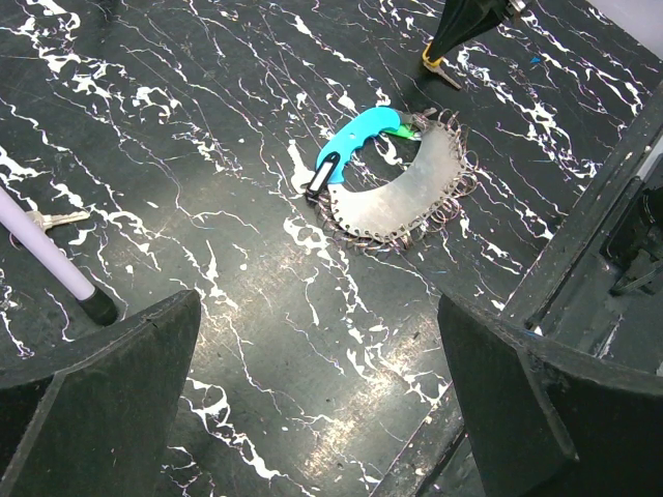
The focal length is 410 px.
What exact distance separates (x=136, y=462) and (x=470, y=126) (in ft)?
1.483

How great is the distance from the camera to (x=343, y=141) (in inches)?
15.67

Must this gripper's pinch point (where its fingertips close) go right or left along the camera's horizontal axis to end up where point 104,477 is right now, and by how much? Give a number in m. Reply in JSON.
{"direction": "left", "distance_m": 0.045}

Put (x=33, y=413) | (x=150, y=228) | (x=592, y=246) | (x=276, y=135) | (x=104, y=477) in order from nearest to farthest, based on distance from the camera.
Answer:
(x=33, y=413), (x=104, y=477), (x=150, y=228), (x=276, y=135), (x=592, y=246)

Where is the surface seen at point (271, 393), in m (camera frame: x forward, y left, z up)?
(0.315, 0.040, -0.111)

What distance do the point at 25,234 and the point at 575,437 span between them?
11.39 inches

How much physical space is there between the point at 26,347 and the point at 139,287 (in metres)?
0.087

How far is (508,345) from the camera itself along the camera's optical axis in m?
0.094

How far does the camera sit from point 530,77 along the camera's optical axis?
49.9 centimetres

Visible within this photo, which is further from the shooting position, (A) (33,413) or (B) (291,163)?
(B) (291,163)

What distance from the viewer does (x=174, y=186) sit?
35.7 centimetres

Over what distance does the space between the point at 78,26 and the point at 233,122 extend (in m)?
0.182

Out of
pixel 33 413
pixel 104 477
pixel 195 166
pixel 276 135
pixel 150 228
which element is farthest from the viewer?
pixel 276 135

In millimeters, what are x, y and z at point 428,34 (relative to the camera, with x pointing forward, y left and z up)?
(488, -127, 264)

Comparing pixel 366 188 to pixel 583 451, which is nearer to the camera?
pixel 583 451

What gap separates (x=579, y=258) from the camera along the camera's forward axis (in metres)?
0.422

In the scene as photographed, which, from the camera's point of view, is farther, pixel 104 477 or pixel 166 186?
pixel 166 186

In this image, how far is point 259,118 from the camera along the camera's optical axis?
399 millimetres

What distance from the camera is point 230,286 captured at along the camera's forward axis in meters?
0.337

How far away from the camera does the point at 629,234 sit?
43.8cm

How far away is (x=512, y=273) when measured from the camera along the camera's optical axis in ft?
1.300

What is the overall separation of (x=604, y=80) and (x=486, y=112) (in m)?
0.203

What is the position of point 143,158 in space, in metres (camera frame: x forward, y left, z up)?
(0.361, 0.161, 0.083)

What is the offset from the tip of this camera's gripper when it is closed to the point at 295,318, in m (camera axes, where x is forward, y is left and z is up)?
(0.190, 0.022, -0.037)

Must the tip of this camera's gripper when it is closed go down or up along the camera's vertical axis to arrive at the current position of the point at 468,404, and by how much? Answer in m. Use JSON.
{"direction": "down", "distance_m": 0.027}

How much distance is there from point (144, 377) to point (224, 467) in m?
0.227

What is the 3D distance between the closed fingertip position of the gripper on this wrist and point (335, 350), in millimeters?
198
